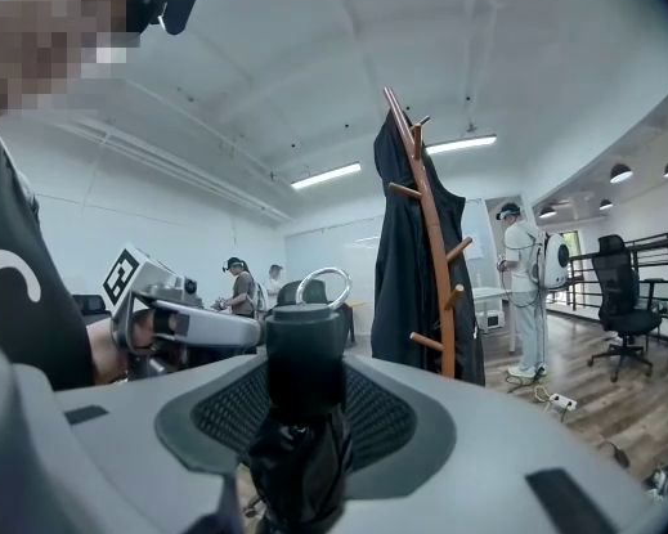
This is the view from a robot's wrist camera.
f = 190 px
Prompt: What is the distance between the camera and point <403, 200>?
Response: 55.8 cm

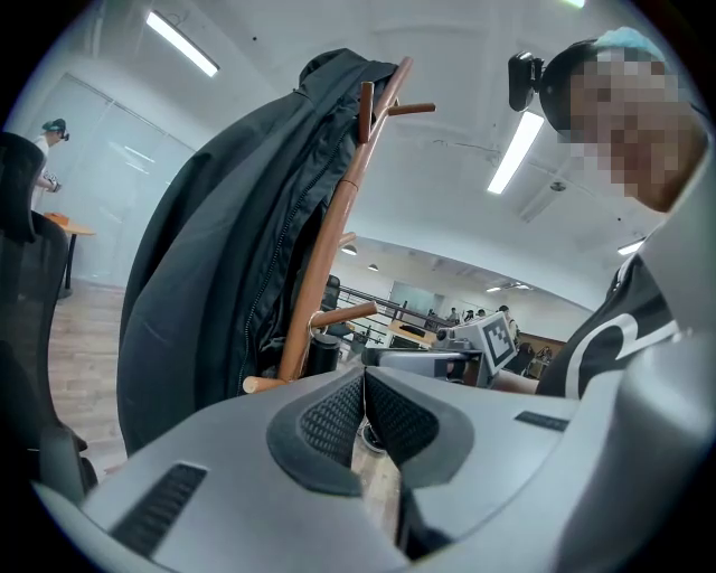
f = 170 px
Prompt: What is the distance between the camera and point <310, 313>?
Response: 21.3 cm

